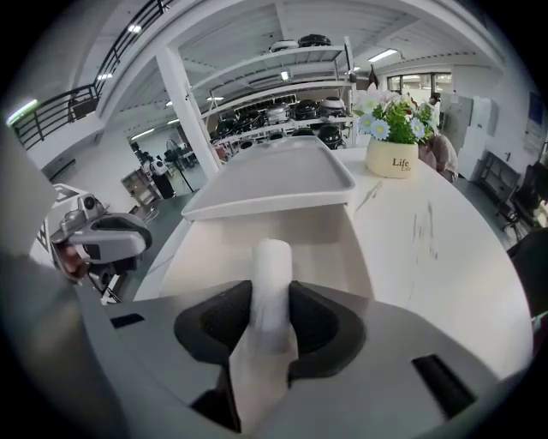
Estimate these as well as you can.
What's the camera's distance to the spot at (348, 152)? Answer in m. around 0.368 m
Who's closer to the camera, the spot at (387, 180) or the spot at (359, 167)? the spot at (387, 180)
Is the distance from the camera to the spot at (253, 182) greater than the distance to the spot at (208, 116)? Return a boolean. false
